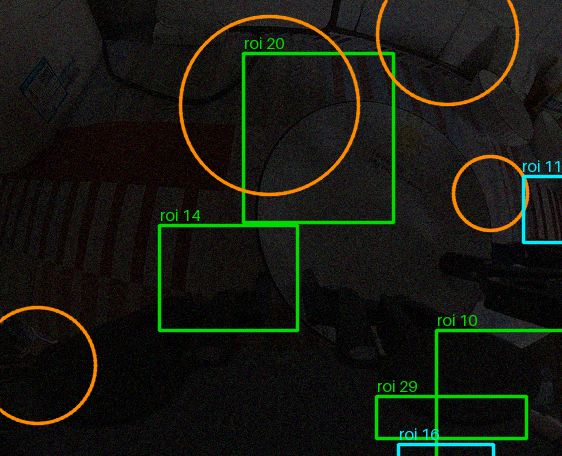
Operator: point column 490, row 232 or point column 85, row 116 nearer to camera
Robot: Pretty sure it's point column 490, row 232.
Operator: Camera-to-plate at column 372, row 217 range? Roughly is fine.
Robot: The camera is 20 centimetres from the plate at column 372, row 217.
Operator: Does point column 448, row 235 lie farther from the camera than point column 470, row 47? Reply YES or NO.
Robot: NO
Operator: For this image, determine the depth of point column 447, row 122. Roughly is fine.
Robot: About 27 centimetres.
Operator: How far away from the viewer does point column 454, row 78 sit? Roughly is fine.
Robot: I'd say 31 centimetres.
